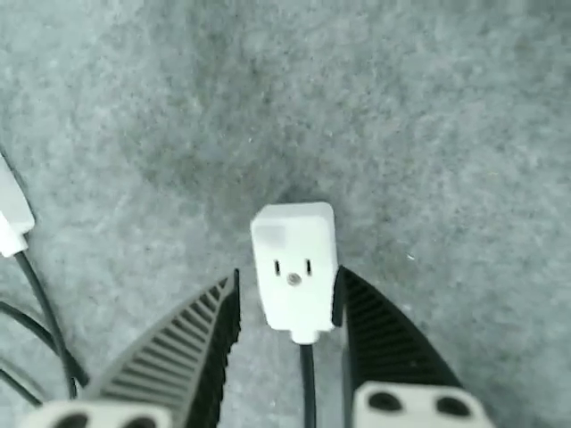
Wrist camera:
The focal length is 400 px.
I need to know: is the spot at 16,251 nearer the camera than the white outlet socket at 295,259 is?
No

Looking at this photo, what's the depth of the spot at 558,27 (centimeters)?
It's about 13.6 cm away.

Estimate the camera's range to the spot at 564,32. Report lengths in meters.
0.136 m.

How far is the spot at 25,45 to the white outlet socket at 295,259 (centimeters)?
It's about 14.2 cm.

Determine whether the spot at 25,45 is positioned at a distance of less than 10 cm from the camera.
No

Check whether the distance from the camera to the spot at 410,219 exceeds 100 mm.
Yes

